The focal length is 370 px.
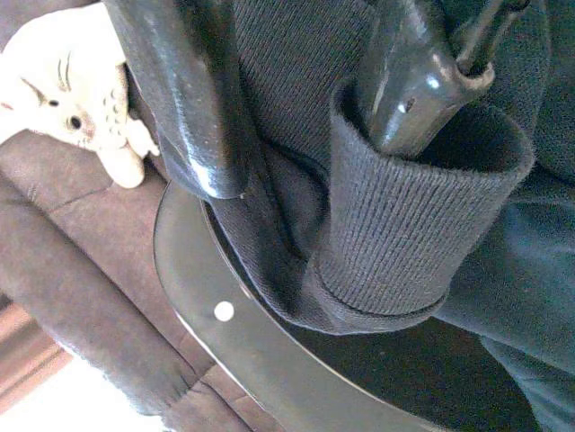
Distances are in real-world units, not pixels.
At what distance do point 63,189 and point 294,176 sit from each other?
0.706 meters

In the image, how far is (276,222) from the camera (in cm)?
10.8

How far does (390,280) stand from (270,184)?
46mm

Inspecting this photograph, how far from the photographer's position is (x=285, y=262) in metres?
0.117

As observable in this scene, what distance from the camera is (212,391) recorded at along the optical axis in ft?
2.689

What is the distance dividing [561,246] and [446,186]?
0.066 m

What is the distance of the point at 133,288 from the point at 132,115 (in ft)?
1.222

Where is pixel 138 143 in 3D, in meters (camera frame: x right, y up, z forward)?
(-0.241, 0.112, 0.596)

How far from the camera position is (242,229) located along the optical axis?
0.111 meters

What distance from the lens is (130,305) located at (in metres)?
0.766

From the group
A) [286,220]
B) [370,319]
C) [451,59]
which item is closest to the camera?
[451,59]

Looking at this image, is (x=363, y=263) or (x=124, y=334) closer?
(x=363, y=263)

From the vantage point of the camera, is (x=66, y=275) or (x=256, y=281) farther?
(x=66, y=275)

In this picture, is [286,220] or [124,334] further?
[124,334]

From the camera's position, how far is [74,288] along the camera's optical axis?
2.341ft

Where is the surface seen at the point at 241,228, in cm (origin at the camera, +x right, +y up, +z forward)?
(-1.4, -0.5, 11.1)

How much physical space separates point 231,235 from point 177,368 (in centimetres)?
79.3

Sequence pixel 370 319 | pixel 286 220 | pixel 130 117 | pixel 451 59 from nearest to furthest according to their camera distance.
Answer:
pixel 451 59, pixel 370 319, pixel 286 220, pixel 130 117

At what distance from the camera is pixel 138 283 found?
0.754 m

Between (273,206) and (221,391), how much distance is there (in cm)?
83.2

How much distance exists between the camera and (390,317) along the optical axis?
7.6cm

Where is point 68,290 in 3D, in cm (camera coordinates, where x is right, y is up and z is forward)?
(-42.4, -15.1, 71.0)

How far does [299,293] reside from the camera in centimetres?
11.9
